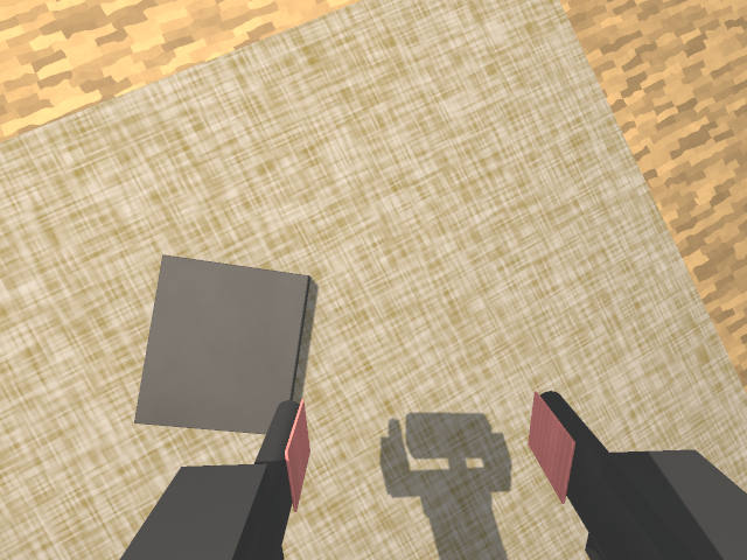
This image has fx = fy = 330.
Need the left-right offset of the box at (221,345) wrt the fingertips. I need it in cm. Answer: Left: 13.5 cm
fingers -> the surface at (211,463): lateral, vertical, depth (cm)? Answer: Left: 15.2 cm / down: 17.0 cm / forward: 14.4 cm
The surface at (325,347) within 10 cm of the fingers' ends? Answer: No
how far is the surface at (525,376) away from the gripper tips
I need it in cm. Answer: Roughly 27.0 cm
